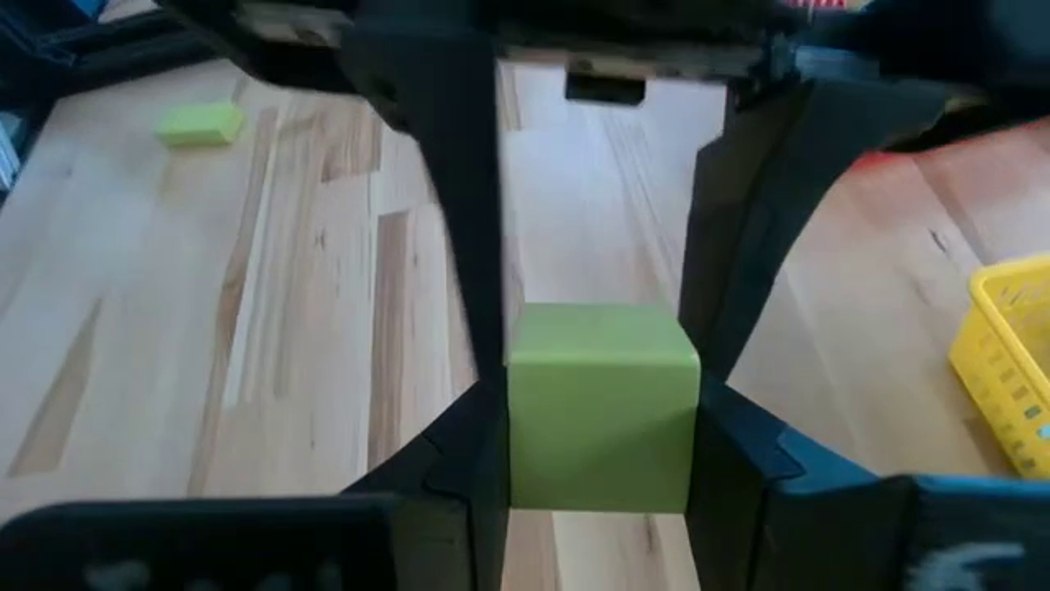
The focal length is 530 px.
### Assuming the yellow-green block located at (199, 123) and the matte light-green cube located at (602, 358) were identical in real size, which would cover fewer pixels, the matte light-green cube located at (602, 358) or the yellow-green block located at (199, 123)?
The yellow-green block

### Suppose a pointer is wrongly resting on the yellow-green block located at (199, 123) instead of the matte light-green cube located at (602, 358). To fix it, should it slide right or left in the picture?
Right

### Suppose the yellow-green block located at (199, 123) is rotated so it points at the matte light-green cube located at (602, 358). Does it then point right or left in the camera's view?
Right

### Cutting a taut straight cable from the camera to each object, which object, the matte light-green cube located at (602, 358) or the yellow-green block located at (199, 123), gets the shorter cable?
The matte light-green cube

